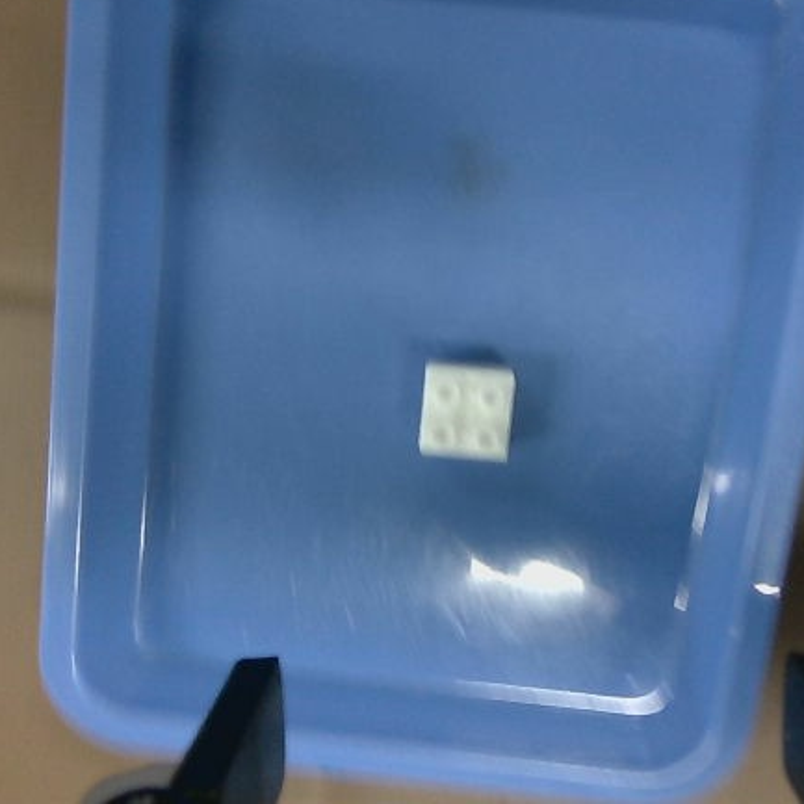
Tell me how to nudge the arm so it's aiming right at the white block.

left by 1.4 cm; up by 2.6 cm

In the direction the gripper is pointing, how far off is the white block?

15.7 cm

